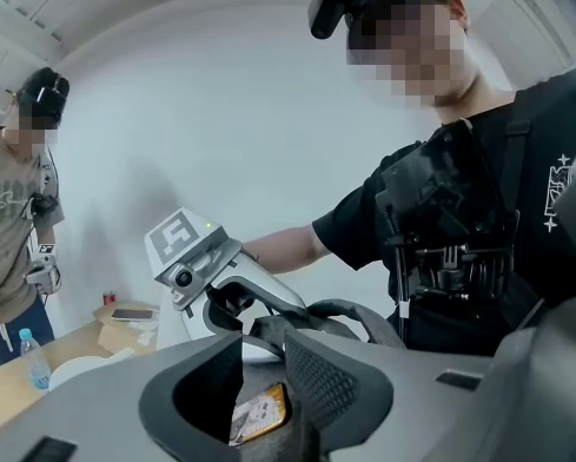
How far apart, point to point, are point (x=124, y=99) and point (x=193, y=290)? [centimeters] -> 128.8 cm
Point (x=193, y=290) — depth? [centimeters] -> 16.0 cm
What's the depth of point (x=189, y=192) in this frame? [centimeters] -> 67.0 cm
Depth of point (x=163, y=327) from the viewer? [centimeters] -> 26.2 cm
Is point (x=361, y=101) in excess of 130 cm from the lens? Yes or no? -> no
